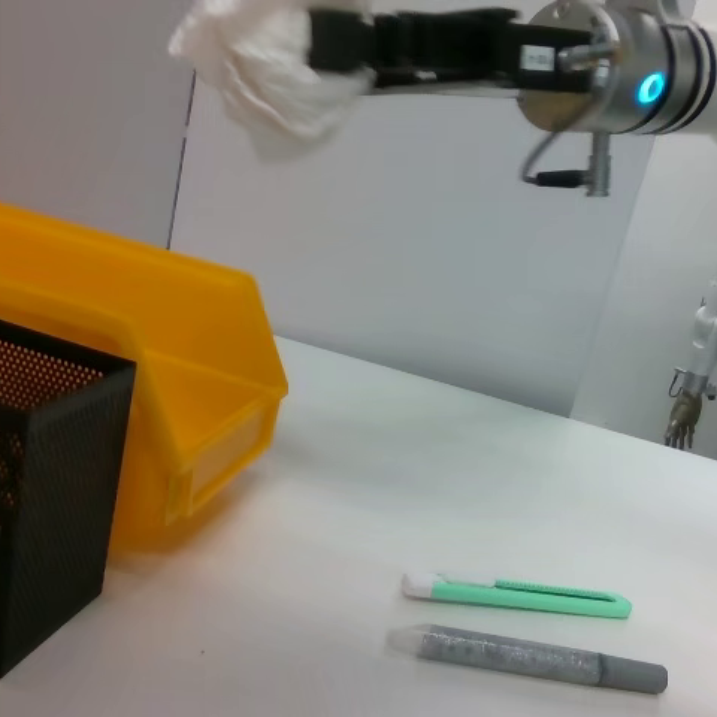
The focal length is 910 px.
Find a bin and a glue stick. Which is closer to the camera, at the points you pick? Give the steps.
Bin: at (102, 374), depth ≈ 37.7 cm
Glue stick: at (525, 657), depth ≈ 41.8 cm
Comparison: 37.7 < 41.8
Answer: bin
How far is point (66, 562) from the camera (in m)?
0.364
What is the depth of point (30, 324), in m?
0.408
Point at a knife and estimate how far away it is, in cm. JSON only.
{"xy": [516, 596], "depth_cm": 46.9}
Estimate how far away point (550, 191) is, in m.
0.793
